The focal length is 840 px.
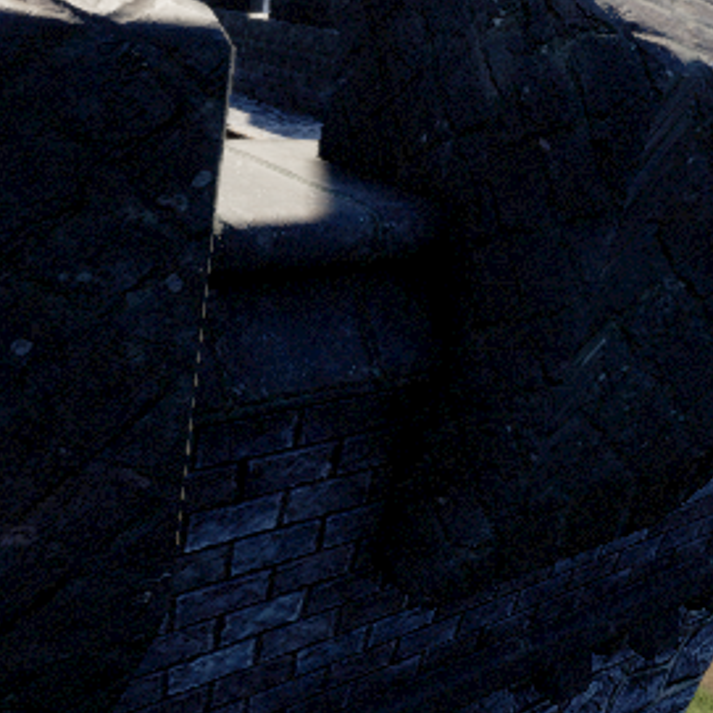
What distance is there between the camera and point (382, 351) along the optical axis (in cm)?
256

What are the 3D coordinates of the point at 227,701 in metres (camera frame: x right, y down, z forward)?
(-0.47, 1.23, 2.91)

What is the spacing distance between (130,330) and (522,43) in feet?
4.95

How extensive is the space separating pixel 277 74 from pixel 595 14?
9.66 m

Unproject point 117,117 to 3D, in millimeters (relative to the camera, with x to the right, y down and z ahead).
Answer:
(-355, -350, 1207)

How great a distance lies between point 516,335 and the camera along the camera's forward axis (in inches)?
99.0

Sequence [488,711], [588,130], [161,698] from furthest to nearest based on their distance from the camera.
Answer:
1. [488,711]
2. [161,698]
3. [588,130]

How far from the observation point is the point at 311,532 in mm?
2803

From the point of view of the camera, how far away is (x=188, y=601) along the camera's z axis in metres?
2.55

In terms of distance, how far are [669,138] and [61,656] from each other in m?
1.80

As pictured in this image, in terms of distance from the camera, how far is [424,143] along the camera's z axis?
8.79ft

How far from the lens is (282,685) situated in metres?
3.08

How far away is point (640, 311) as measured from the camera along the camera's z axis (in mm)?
2430

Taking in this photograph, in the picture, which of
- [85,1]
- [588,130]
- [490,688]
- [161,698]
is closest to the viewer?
[85,1]

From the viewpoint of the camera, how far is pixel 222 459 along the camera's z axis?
7.83ft

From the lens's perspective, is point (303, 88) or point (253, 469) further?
point (303, 88)

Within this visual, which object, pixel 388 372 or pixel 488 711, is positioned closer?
pixel 388 372

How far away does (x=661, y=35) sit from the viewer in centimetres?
219

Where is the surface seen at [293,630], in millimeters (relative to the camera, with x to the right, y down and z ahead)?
(-240, 981, 2976)

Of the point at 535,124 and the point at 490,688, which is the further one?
the point at 490,688

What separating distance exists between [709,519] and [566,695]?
162cm

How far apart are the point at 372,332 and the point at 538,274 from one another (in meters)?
0.47

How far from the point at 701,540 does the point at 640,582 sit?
496 mm
